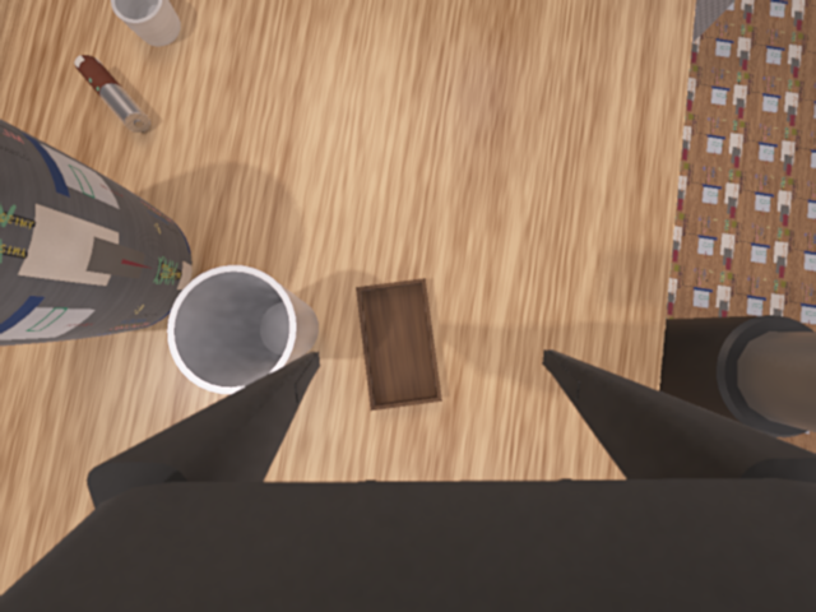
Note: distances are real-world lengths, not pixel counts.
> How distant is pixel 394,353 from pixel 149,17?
about 326 mm
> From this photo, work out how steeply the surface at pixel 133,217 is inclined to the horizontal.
about 86°
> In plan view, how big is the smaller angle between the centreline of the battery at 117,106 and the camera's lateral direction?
about 49°
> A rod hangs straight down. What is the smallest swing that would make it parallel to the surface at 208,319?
about 8°
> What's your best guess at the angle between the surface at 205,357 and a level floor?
about 82°
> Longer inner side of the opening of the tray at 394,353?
about 89 mm
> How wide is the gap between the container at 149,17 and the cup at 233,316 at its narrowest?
about 235 mm
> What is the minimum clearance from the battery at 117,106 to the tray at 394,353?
about 221 mm
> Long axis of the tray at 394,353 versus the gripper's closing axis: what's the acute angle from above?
about 83°
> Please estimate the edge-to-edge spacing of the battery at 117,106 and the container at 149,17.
about 37 mm
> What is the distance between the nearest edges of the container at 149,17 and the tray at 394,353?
about 265 mm
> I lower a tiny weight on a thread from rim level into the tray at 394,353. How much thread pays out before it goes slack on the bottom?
about 8 mm
